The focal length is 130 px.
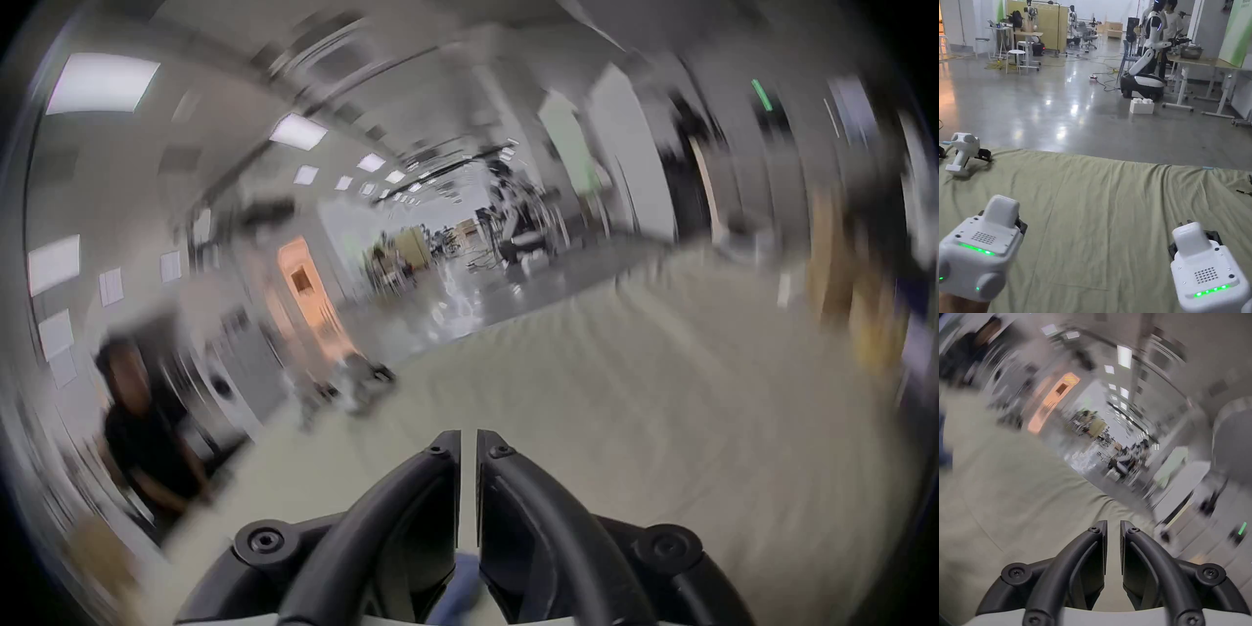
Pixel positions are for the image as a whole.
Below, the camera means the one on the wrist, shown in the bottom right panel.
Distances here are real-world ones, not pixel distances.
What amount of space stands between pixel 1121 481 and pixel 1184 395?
4.799 meters

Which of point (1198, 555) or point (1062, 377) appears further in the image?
point (1062, 377)

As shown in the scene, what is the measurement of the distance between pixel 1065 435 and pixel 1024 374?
277.9cm

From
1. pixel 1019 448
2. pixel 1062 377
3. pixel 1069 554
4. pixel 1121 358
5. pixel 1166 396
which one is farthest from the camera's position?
pixel 1062 377

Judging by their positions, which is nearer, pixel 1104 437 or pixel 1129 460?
pixel 1129 460

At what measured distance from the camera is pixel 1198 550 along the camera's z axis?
20.14 inches

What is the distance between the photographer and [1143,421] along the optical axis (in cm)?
683.8

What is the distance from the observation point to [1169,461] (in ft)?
12.882

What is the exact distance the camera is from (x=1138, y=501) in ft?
10.271

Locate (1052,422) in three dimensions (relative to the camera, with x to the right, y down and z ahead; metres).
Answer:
(-1.789, -1.890, 4.875)

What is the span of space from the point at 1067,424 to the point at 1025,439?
5.644 metres

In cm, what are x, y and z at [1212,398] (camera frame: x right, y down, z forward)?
(415.0, -264.8, 289.4)

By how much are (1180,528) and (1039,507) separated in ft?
3.246

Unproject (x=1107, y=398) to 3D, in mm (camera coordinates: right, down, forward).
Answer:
(634, -4369, 7131)

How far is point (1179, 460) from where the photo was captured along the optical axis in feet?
10.724

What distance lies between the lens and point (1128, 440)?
23.063 ft

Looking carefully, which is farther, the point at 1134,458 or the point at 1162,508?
the point at 1134,458

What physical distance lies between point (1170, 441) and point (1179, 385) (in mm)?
2649

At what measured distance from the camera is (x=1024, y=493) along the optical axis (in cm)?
46.7

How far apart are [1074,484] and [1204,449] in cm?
740.8

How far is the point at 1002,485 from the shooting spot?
1.360 feet

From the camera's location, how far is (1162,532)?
2.471 feet

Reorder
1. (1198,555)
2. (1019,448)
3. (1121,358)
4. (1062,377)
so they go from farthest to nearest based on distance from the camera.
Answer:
(1062,377), (1121,358), (1019,448), (1198,555)
